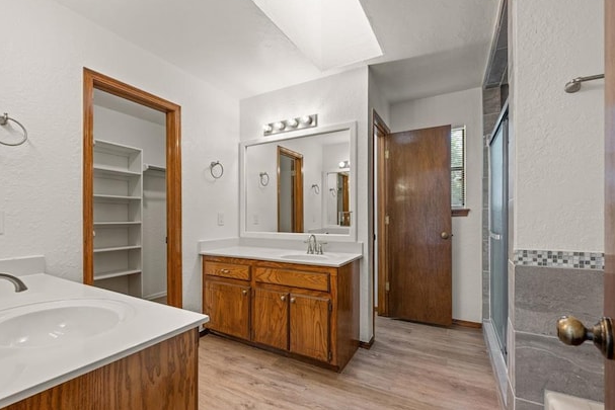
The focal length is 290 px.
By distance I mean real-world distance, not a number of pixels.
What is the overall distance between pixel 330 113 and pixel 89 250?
6.92 feet

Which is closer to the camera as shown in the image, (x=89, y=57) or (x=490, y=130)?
(x=89, y=57)

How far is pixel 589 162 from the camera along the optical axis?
110cm

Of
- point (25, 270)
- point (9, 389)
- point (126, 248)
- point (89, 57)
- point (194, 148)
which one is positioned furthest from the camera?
point (126, 248)

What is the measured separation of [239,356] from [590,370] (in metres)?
2.07

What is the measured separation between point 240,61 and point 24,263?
1.97 meters

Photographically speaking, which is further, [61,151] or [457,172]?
[457,172]

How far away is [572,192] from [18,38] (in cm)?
278

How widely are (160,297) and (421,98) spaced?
4037mm

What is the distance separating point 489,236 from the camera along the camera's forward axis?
2625mm

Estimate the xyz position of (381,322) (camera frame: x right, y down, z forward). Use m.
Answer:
(0.77, 1.22, 3.01)

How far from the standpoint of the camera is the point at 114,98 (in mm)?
2987

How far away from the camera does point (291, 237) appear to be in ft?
9.17

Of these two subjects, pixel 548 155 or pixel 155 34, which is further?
pixel 155 34

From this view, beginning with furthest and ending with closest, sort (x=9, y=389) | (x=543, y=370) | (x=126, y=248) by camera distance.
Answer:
(x=126, y=248) → (x=543, y=370) → (x=9, y=389)

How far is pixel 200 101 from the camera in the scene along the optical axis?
269 centimetres

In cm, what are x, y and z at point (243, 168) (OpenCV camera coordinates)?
(-69, -40, 309)

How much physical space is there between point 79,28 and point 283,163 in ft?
5.86

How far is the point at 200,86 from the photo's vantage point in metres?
2.69

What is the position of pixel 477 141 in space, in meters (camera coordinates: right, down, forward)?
(1.70, -0.64, 2.87)

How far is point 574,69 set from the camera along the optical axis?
111cm

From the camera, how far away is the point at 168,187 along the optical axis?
2462 millimetres

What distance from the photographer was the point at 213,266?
8.54 ft
